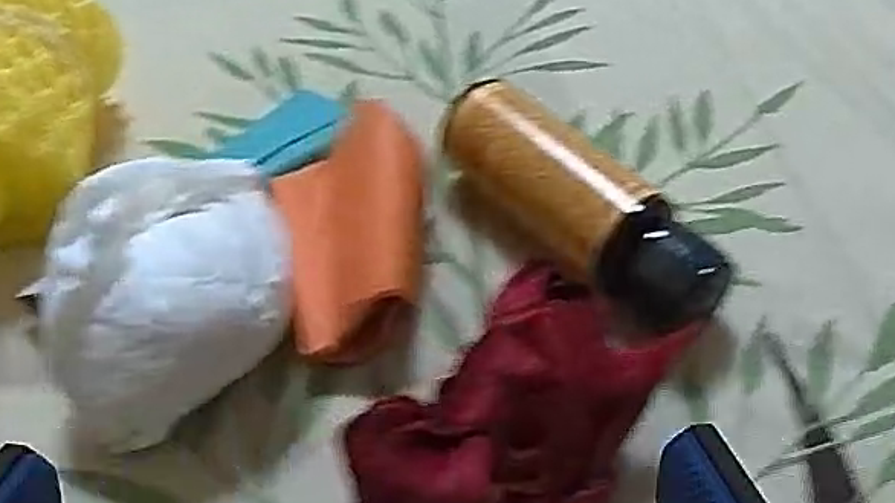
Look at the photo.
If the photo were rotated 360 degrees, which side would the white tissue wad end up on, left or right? left
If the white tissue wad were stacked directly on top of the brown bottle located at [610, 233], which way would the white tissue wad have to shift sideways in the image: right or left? right
